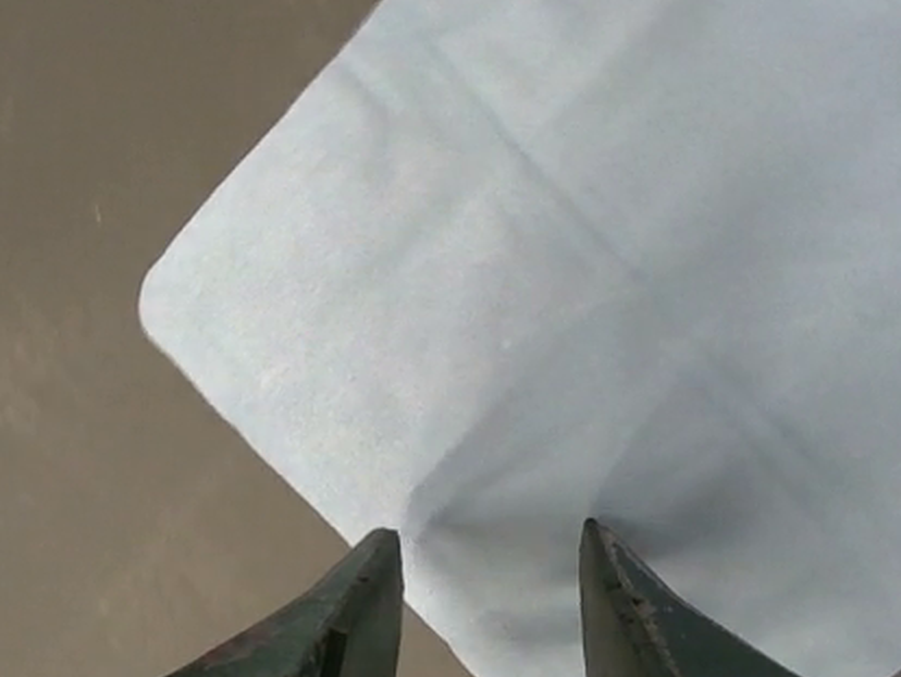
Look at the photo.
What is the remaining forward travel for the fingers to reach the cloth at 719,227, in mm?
26
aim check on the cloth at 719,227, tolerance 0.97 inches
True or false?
false
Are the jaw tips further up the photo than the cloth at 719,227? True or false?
false
